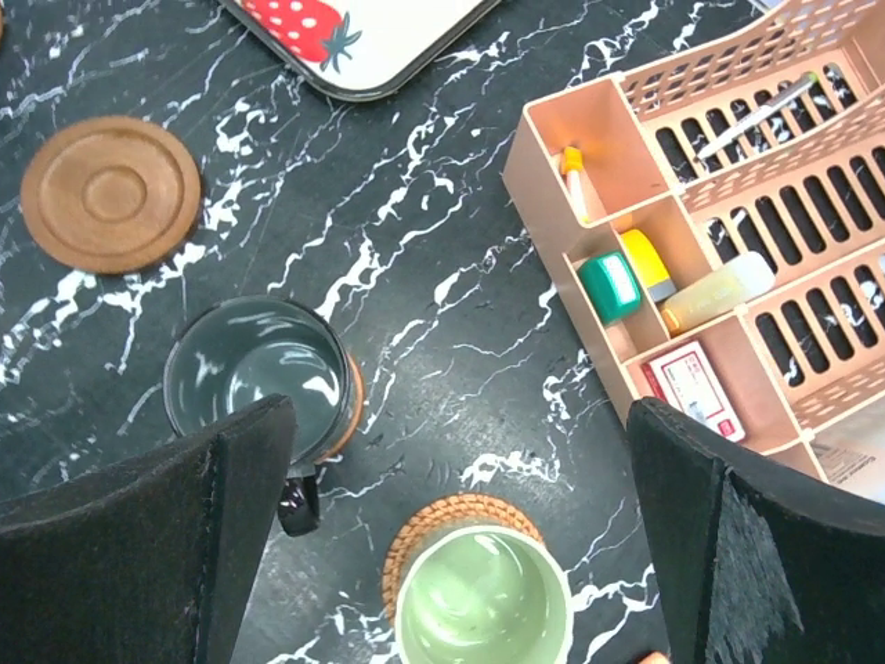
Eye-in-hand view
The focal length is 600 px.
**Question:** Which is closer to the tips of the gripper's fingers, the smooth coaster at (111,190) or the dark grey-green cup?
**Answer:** The dark grey-green cup

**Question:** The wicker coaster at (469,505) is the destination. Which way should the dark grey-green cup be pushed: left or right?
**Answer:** Right

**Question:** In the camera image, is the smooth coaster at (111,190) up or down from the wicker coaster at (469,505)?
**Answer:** Up

